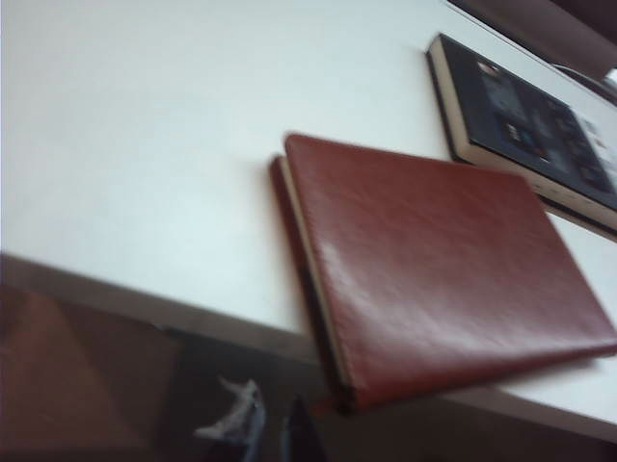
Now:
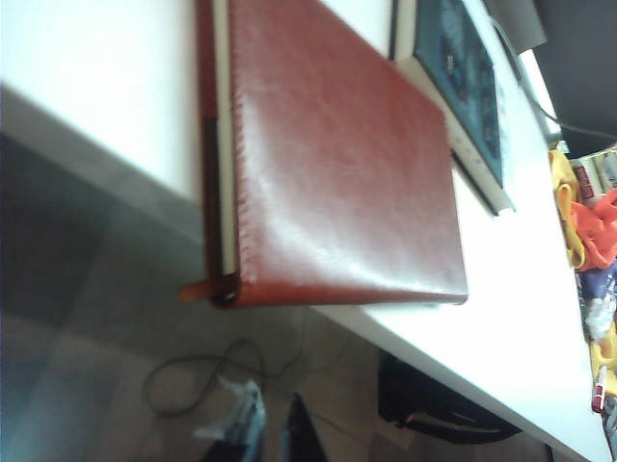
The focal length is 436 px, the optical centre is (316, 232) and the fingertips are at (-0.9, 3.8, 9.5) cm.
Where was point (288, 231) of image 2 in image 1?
[386, 336]
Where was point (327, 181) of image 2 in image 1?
[412, 282]
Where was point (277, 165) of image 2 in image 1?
[362, 285]
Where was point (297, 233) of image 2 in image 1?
[395, 335]
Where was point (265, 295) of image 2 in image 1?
[379, 396]
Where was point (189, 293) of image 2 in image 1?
[317, 409]
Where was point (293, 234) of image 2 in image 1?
[391, 336]
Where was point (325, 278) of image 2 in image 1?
[435, 366]
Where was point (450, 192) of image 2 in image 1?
[558, 245]
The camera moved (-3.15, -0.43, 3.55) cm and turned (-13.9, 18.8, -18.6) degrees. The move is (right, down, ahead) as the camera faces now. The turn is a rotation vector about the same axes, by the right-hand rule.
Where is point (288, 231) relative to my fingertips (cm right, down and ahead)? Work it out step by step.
Same point in image 1: (386, 336)
Lens distortion: small
Without the rotation = (386, 336) rotated by (13.9, -18.8, 18.6) degrees = (224, 223)
Disparity in x = 224 - 288 = -64 px
Pixels from centre = 224 - 316 = -92 px
Depth = (focal length · move right - pixels from centre · move ahead) / disparity = (436 · (-3.15) - (-92) · 3.55) / (-64) = (-1373.4 - (-326.6)) / (-64) = -1046.8 / (-64) = 16.4 cm
Right of the camera = (x - centre x) · depth / focal length = (288 - 316) · 16.4 / 436 = -1.1 cm
Down from the camera = (y - centre y) · depth / focal length = (231 - 232) · 16.4 / 436 = 0.0 cm
Offset = (right, down, depth) - fingertips = (-1.1, 0.0, 16.4) - (-0.9, 3.8, 9.5) = (-0.2, -3.8, 6.9) cm
Is that point where the fingertips would close? no
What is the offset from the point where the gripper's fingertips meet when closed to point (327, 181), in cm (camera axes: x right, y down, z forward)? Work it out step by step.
Same point in image 1: (412, 282)
Lens distortion: small
Without the rotation = (412, 282) rotated by (13.9, -18.8, 18.6) degrees = (266, 181)
Disparity in x = 266 - 327 = -61 px
Pixels from centre = 266 - 316 = -50 px
Depth = (focal length · move right - pixels from centre · move ahead) / disparity = (436 · (-3.15) - (-50) · 3.55) / (-61) = (-1373.4 - (-177.5)) / (-61) = -1195.9 / (-61) = 19.6 cm
Right of the camera = (x - centre x) · depth / focal length = (327 - 316) · 19.6 / 436 = 0.5 cm
Down from the camera = (y - centre y) · depth / focal length = (181 - 232) · 19.6 / 436 = -2.3 cm
Offset = (right, down, depth) - fingertips = (0.5, -2.3, 19.6) - (-0.9, 3.8, 9.5) = (1.4, -6.1, 10.1) cm
Is that point where the fingertips would close? no
